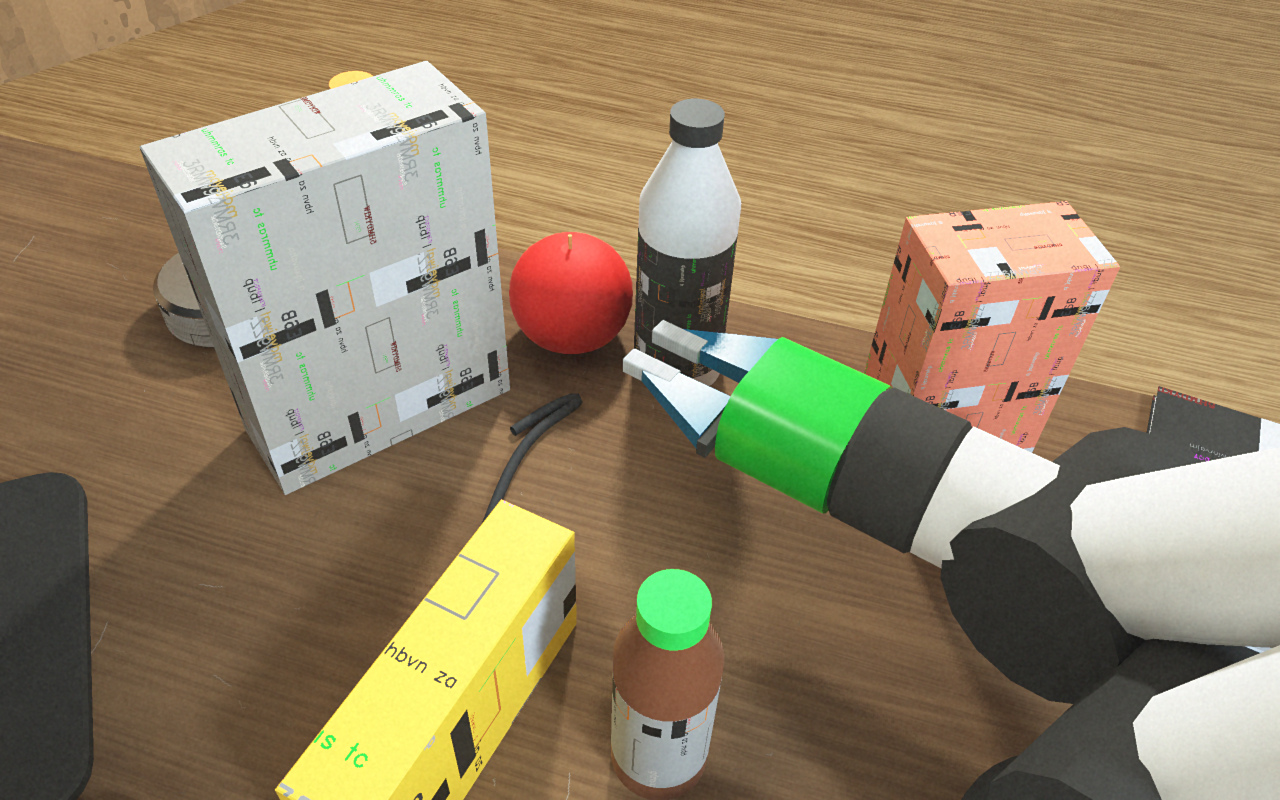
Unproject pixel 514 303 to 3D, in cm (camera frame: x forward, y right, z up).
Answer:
(67.1, -8.3, 6.4)

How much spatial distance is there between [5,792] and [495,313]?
1.143 ft

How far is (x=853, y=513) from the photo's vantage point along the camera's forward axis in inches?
18.90

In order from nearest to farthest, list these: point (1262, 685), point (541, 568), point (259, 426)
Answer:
point (1262, 685), point (541, 568), point (259, 426)

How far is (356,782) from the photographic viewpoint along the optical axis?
0.408m

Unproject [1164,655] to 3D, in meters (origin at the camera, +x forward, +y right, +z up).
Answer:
(0.390, 0.201, -0.098)

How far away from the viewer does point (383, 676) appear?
17.33 inches

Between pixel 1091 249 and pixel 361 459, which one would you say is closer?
pixel 1091 249

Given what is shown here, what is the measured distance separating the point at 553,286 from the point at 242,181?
218 mm

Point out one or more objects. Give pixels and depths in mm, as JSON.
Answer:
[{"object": "box", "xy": [343, 264], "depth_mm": 533}]

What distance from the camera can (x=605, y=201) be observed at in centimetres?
219.7

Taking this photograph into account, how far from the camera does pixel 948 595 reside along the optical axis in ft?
1.561

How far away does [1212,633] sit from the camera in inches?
14.11

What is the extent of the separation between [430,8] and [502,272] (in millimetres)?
2295

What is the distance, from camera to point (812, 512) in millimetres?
617

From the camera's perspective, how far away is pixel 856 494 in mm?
472

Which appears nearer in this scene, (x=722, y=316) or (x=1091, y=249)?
(x=1091, y=249)

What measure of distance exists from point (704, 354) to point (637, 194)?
68.04 inches
